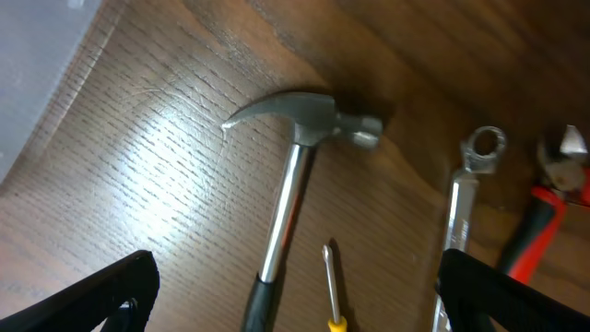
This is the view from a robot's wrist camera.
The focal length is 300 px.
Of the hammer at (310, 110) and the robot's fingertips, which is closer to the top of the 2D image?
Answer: the hammer at (310, 110)
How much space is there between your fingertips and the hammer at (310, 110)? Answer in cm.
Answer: 6.7 centimeters
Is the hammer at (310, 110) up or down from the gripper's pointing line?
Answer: up
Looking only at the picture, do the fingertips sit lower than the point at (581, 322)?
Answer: no
